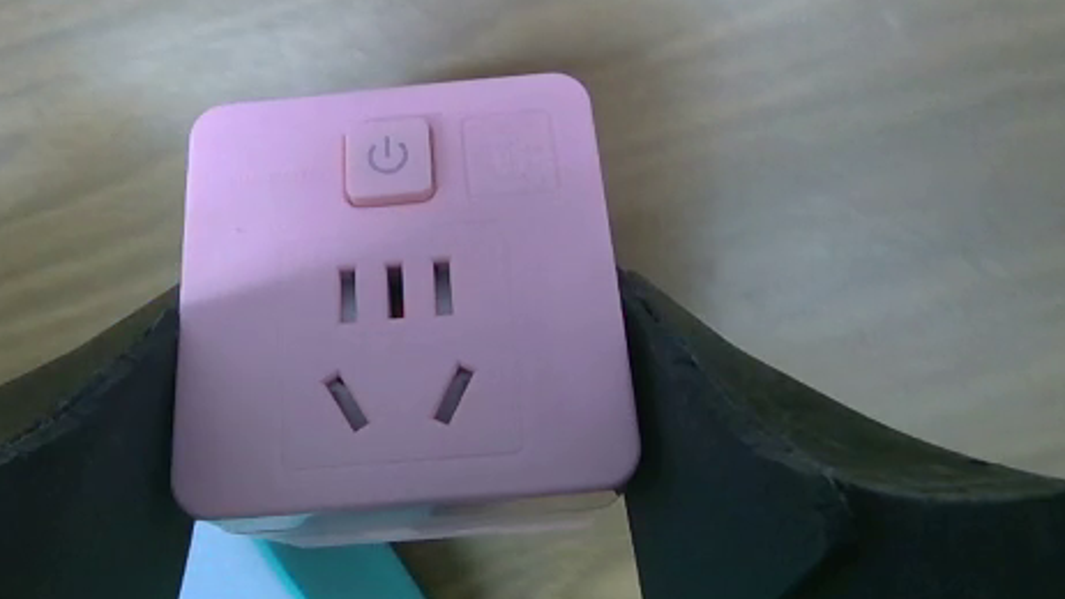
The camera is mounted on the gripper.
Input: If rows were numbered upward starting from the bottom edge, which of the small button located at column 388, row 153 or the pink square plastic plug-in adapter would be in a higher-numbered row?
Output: the small button
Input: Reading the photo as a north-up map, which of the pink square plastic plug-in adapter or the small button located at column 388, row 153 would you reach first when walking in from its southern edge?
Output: the pink square plastic plug-in adapter
